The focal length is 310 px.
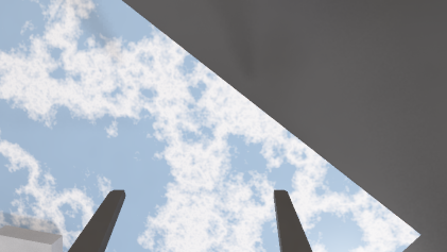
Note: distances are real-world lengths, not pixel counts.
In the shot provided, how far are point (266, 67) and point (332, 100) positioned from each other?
0.043m

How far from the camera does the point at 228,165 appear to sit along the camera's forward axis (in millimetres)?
195

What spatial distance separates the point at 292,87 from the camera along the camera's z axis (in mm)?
179

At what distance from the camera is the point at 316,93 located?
17.7 centimetres

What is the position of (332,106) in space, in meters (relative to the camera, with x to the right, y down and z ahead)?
(0.063, -0.011, 0.177)

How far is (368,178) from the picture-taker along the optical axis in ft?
0.600

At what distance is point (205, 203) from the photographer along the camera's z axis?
20.3 centimetres

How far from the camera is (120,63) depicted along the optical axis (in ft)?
0.631

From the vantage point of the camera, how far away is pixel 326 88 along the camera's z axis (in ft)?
0.577

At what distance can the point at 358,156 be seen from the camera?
18.1 cm

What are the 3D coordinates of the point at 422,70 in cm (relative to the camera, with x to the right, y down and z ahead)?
(10.9, -3.0, 16.5)

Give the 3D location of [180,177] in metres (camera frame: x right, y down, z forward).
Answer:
(-0.027, 0.033, 0.202)

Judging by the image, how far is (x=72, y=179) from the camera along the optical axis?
0.216 metres
